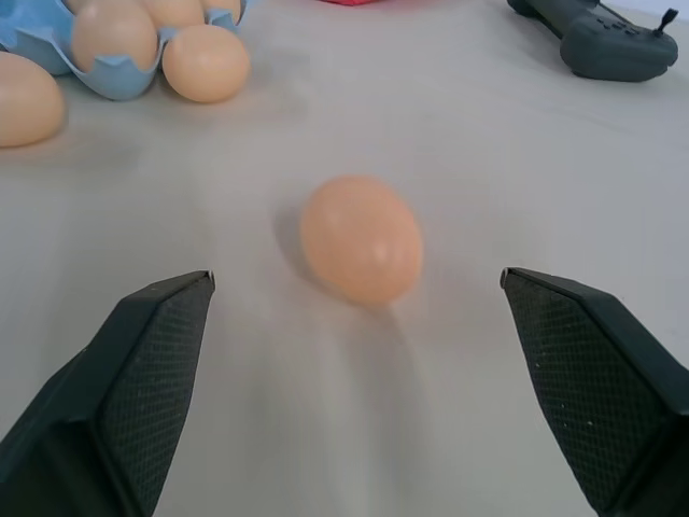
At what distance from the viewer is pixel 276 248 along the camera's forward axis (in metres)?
0.17

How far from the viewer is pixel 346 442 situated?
0.13 meters

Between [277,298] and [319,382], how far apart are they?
0.118 ft

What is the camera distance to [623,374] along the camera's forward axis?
6.3 cm

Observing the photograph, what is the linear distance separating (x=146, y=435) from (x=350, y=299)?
0.331 feet

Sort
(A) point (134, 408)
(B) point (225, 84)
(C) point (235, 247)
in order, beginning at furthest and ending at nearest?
1. (B) point (225, 84)
2. (C) point (235, 247)
3. (A) point (134, 408)

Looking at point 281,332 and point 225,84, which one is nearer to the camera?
point 281,332

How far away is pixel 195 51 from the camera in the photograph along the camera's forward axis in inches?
8.79

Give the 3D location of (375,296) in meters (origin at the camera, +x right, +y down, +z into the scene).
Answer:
(0.013, 0.014, 0.150)

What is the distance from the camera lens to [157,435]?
0.228 feet

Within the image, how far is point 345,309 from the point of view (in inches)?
6.24

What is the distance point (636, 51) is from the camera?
33.8 centimetres

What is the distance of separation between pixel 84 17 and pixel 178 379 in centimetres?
22.2

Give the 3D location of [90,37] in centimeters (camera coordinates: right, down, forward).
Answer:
(-12.6, -11.2, 21.4)

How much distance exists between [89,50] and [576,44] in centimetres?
35.3

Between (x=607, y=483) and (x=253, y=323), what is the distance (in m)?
0.11

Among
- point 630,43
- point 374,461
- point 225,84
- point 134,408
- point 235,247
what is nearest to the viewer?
point 134,408

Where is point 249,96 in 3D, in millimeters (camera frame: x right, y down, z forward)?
(-55, -99, 260)

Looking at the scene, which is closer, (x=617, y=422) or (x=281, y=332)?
(x=617, y=422)

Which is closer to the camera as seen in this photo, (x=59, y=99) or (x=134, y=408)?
(x=134, y=408)

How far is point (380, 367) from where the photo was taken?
0.473ft

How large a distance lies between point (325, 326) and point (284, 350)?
0.02 metres

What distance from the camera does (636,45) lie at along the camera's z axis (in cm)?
33.7
